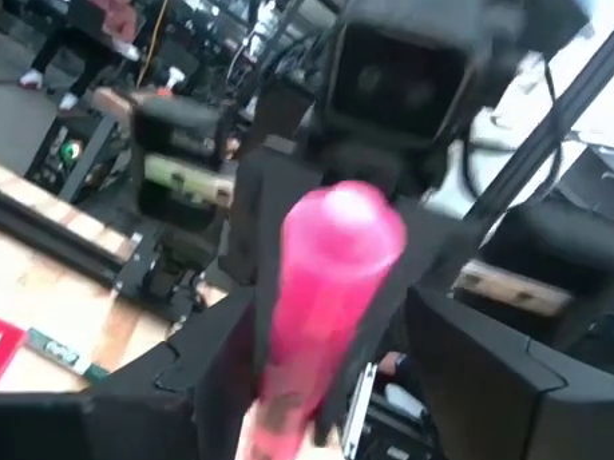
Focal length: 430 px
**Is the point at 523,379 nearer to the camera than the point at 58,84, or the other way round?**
the point at 523,379

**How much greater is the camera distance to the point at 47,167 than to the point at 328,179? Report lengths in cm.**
214.6 centimetres

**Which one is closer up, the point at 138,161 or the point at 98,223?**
the point at 138,161

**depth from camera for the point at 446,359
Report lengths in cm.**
8.5 centimetres

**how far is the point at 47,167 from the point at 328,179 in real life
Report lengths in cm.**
259.7 centimetres

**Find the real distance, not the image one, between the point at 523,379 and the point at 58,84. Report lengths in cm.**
441.0 centimetres

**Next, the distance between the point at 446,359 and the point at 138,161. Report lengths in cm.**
14.3 centimetres

